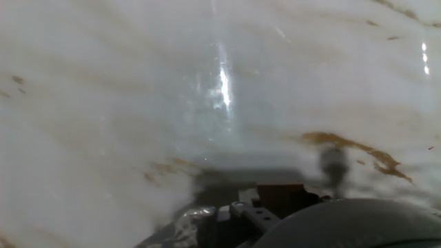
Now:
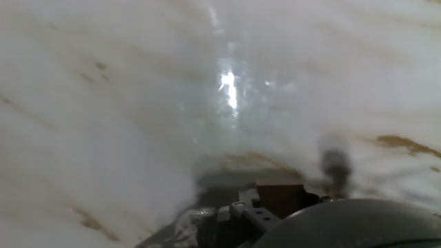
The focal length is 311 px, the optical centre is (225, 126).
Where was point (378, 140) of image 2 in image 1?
[312, 138]
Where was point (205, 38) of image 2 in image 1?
[129, 45]
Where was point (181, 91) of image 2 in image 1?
[107, 101]
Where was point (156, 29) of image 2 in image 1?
[76, 38]
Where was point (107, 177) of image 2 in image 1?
[34, 195]
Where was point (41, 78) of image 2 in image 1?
out of view
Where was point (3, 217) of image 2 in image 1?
out of view
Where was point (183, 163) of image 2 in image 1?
[114, 175]
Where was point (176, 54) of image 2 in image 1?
[99, 63]
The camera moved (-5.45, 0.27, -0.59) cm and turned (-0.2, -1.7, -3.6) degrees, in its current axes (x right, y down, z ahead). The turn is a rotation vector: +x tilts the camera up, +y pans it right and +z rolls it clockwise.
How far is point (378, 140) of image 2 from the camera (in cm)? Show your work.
Match in image 1: (312, 138)
Lens distortion: small
Corrected for the turn = (312, 138) rotated by (0.2, 1.7, 3.6) degrees = (321, 143)
Shift in x = 321 - 378 = -57 px
Pixels from centre = 321 - 225 = 96 px
Depth = (focal length * move right - pixels from centre * move ahead) / shift = (311 * (-5.45) - 96 * (-0.59)) / (-57) = (-1694.95 - (-56.64)) / (-57) = -1638.31 / (-57) = 28.7 cm
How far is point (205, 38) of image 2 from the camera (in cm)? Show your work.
Match in image 1: (129, 45)
Lens distortion: small
Corrected for the turn = (129, 45) rotated by (0.2, 1.7, 3.6) degrees = (144, 39)
Shift in x = 144 - 205 = -61 px
Pixels from centre = 144 - 225 = -81 px
Depth = (focal length * move right - pixels from centre * move ahead) / shift = (311 * (-5.45) - (-81) * (-0.59)) / (-61) = (-1694.95 - 47.79) / (-61) = -1742.74 / (-61) = 28.6 cm
